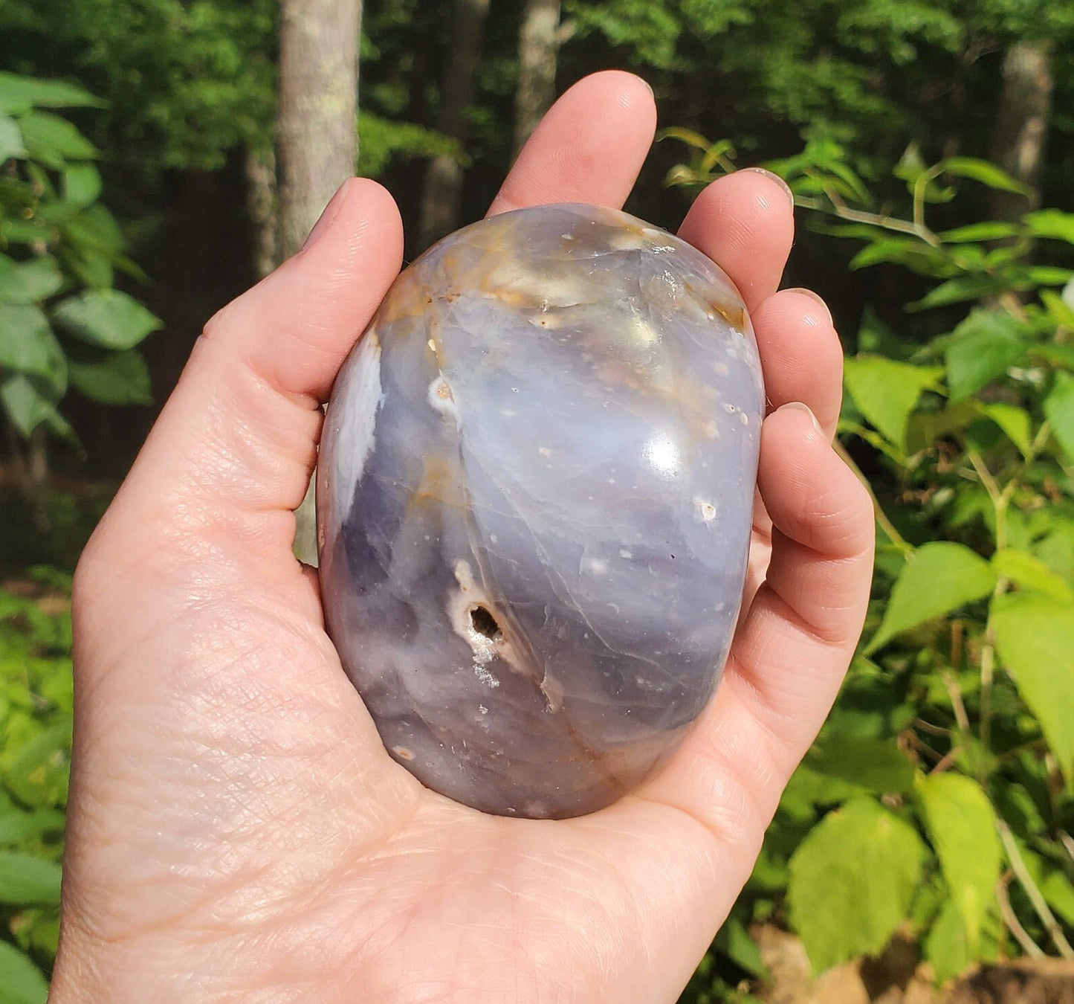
Q1. Give me the depth of the polished stone. Roughly is fine.
A1. The depth of the polished stone is 20 cm.

Q2. What distance separates the surface at column 313, row 645 from the camera? Roughly is fine.
A2. The estimated depth of the surface at column 313, row 645 from the camera is 22 cm.

Q3. Range to the surface at column 519, row 729? Roughly is fine.
A3. The surface at column 519, row 729 sits 21 cm from the camera.

Q4. Please determine how far apart the polished stone at column 542, row 506 and the surface at column 313, row 645 are. Roughly is fine.
A4. The vector from the polished stone at column 542, row 506 to the surface at column 313, row 645 has a length of 4 cm.

Q5. The surface at column 671, row 601 to the surface at column 519, row 729, how far? Roughly is fine.
A5. The surface at column 671, row 601 and the surface at column 519, row 729 are 3 cm apart.

Q6. The surface at column 87, row 634 — depth? Roughly is fine.
A6. In camera coordinates, the surface at column 87, row 634 has a depth of 22 cm.

